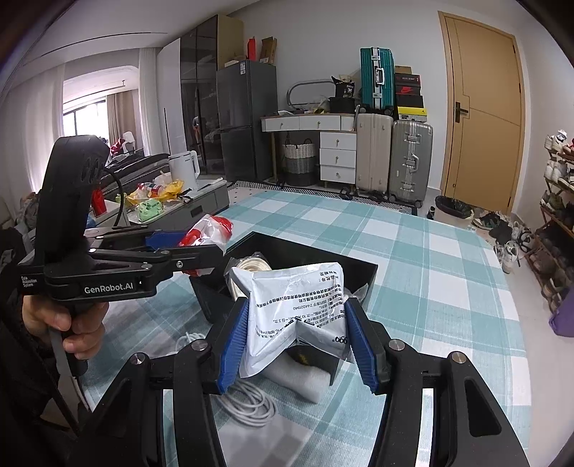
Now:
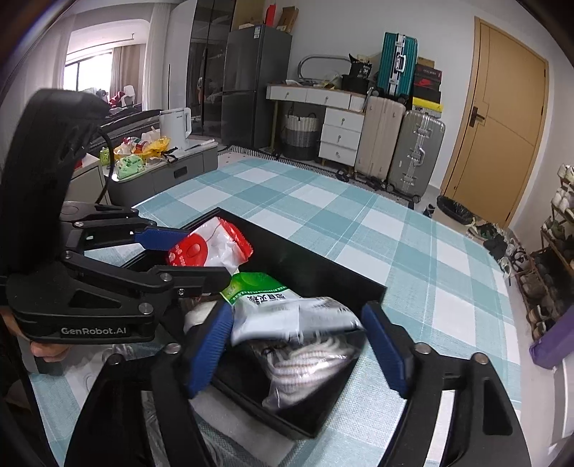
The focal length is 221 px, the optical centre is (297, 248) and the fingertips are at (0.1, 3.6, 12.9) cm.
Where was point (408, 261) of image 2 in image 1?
[404, 254]
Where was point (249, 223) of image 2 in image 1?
[271, 238]
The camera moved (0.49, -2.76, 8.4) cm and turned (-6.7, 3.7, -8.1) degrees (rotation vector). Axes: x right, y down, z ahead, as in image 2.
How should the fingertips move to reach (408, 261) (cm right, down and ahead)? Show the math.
In image 1: (404, 254)
Lens distortion: small
With the camera's turn undone = (404, 254) rotated by (6.7, -3.7, 8.1) degrees = (387, 242)
Parallax in x = 387 - 408 = -21 px
Pixels from centre = 387 - 297 = 90 px
Depth = (focal length * move right - pixels from centre * move ahead) / parallax = (221 * 0.49 - 90 * 8.4) / (-21) = (108.29 - 756) / (-21) = -647.71 / (-21) = 30.8 cm
Right of the camera ≈ 17.0 cm
Down from the camera ≈ 1.9 cm
From the fingertips = (right, down, depth) - fingertips = (17.0, 1.9, 30.8) - (0.1, 3.6, 12.9) = (16.9, -1.7, 17.9) cm
Between the fingers? no
